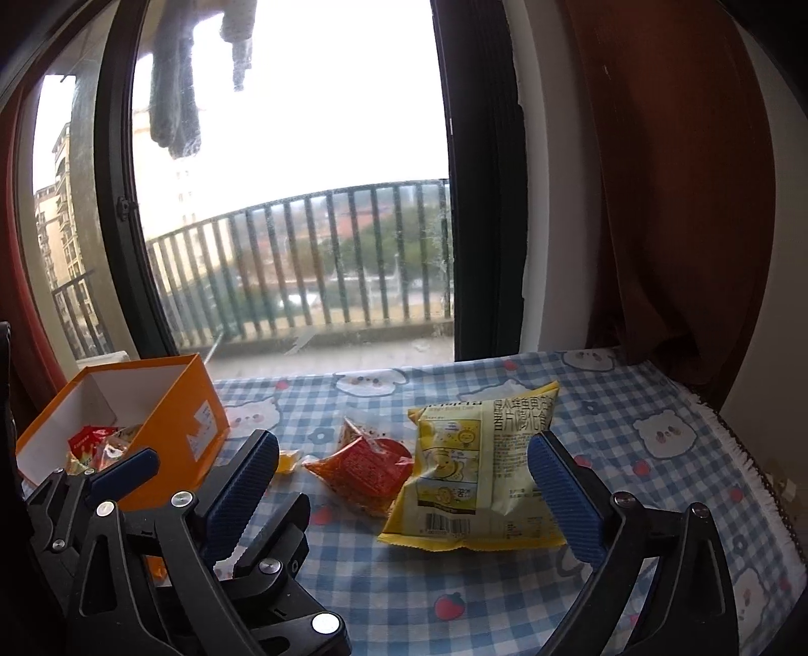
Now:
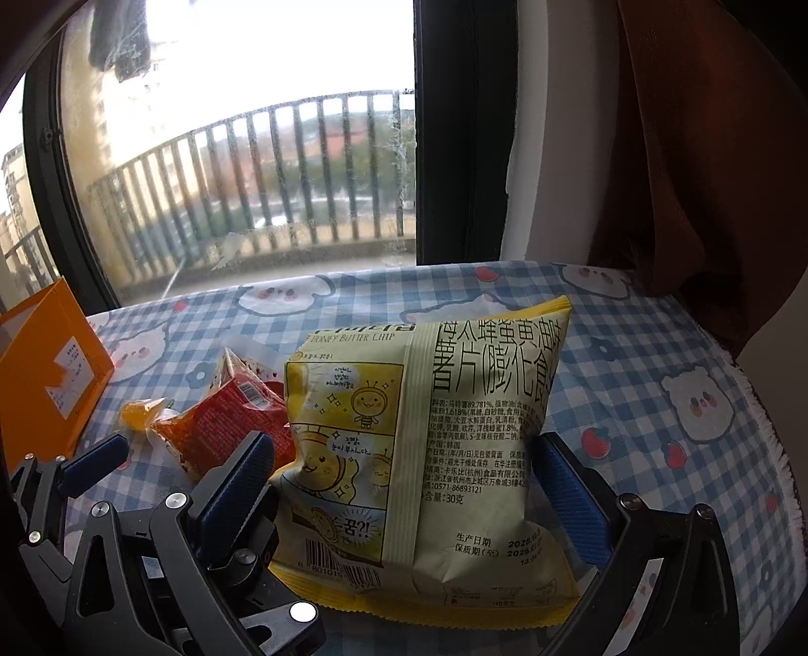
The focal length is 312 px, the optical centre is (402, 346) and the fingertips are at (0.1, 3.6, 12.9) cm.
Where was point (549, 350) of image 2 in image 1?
[546, 410]
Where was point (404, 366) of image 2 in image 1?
[481, 421]
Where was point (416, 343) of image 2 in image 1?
[484, 410]
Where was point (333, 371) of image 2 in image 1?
[447, 423]
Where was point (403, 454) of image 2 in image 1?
[484, 458]
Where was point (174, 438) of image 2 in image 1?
[323, 472]
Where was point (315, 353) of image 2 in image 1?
[434, 416]
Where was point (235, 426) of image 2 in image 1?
[369, 462]
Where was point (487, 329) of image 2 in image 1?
[515, 402]
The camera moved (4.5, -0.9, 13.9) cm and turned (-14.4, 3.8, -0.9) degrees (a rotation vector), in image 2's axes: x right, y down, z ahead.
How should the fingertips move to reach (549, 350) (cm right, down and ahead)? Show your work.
Same point in image 1: (546, 410)
Lens distortion: too large to triangulate
Depth ≈ 11.4 cm
Right of the camera ≈ 5.8 cm
Down from the camera ≈ 0.2 cm
Offset = (right, down, depth) − fingertips = (5.8, 0.2, 11.4) − (0.1, 3.6, 12.9) = (5.7, -3.4, -1.5) cm
Would the fingertips close on that exact spot? no
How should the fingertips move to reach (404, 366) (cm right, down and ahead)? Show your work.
Same point in image 1: (481, 421)
Lens distortion: too large to triangulate
Depth ≈ 11.5 cm
Right of the camera = (x − centre x) × depth / focal length = (404 − 402) × 11.5 / 312 = 0.1 cm
Down from the camera = (y − centre y) × depth / focal length = (366 − 346) × 11.5 / 312 = 0.7 cm
Offset = (right, down, depth) − fingertips = (0.1, 0.7, 11.5) − (0.1, 3.6, 12.9) = (0.0, -2.9, -1.4) cm
Would the fingertips close on that exact spot? no
